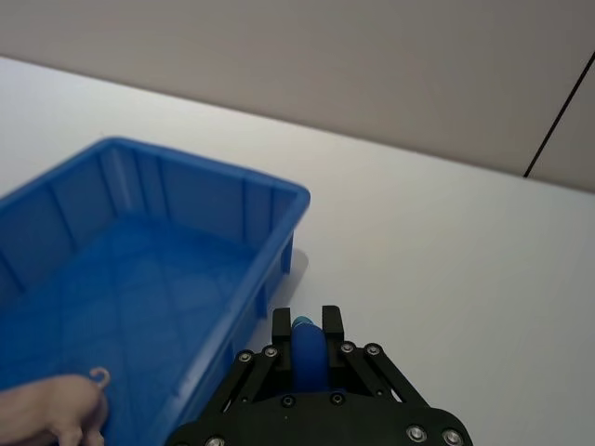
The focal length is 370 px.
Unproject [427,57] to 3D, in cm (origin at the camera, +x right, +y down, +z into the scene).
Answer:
(15.1, -19.1, 41.8)

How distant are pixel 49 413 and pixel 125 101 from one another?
1.481ft

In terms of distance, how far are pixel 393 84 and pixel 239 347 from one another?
0.37m

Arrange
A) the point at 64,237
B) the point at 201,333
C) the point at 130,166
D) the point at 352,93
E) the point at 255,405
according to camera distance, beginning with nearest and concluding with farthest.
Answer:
1. the point at 255,405
2. the point at 201,333
3. the point at 64,237
4. the point at 130,166
5. the point at 352,93

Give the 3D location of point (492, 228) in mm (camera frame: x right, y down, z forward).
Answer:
(202, 5, 374)

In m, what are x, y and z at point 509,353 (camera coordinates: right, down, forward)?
(0.156, 0.095, 0.265)

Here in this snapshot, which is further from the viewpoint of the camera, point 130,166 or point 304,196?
point 130,166

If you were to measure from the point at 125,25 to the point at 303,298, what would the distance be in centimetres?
47.6

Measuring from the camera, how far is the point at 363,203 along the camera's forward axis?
38.7 cm

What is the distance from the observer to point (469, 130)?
453mm

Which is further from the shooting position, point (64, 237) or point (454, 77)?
point (454, 77)

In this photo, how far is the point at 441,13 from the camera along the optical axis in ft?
1.27

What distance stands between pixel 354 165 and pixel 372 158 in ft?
0.10

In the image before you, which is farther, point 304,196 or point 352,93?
point 352,93

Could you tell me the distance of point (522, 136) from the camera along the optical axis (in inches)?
17.18

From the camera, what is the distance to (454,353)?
0.26 m

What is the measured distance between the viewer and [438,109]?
44.9cm

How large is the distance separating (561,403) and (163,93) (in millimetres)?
589

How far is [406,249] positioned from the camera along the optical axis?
0.34 m

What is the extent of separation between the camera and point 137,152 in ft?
0.97

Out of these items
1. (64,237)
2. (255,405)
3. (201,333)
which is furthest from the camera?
(64,237)

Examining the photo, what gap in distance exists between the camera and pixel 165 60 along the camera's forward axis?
52.6 cm

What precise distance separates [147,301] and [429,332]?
0.21 meters
